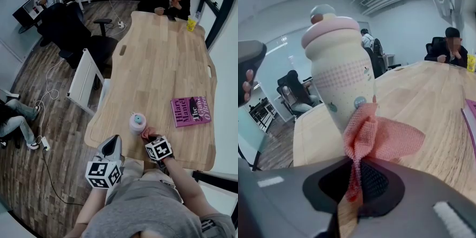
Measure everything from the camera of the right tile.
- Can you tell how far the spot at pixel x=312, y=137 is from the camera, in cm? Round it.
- ~19 cm
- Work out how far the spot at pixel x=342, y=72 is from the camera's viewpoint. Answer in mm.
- ~69 mm
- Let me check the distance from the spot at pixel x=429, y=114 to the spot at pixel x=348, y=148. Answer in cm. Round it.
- ~18 cm
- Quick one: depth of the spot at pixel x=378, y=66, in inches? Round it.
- ~48 in
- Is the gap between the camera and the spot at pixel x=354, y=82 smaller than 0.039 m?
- No
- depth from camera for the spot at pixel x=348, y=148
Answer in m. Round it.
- ~0.10 m
